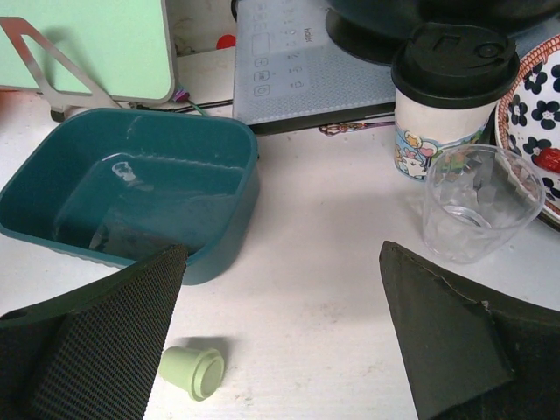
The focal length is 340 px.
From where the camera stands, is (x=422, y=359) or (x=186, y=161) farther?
(x=186, y=161)

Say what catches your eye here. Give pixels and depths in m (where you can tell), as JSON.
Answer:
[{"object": "lidded paper cup", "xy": [451, 87], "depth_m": 0.237}, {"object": "clear cup", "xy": [477, 201]}]

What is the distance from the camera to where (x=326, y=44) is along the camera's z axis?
0.399m

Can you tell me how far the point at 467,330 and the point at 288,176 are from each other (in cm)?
29.8

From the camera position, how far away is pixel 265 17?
1.491 feet

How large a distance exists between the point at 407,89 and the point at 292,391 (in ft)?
0.784

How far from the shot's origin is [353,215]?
0.327 metres

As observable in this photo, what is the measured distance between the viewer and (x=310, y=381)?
0.840 ft

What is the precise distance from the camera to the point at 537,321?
62 millimetres

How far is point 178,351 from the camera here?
0.261 meters

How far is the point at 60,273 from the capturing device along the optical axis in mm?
347

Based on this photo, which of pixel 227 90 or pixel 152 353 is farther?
pixel 227 90

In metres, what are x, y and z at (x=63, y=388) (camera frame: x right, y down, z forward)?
(-0.046, 0.037, 0.071)

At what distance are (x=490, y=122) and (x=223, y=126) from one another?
243 mm

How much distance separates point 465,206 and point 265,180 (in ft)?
0.641

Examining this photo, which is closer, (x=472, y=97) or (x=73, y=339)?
(x=73, y=339)

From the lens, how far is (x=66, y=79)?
0.427 m

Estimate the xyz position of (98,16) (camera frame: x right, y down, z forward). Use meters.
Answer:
(-0.201, -0.214, 0.371)
